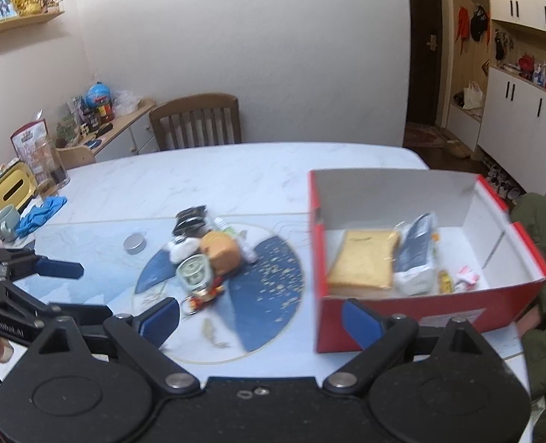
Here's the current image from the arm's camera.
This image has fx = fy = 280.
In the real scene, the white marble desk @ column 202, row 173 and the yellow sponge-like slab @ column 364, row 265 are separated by 16.9in, point to point.
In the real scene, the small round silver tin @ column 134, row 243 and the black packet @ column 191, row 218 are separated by 4.3in, point to point.
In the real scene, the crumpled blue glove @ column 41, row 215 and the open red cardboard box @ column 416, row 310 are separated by 31.2in, point to point.
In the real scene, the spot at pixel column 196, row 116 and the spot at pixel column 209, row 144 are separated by 6.2in, point to point.
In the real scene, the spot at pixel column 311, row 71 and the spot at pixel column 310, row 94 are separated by 4.5in, point to point.
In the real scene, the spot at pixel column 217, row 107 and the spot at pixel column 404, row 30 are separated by 38.4in, point to point.
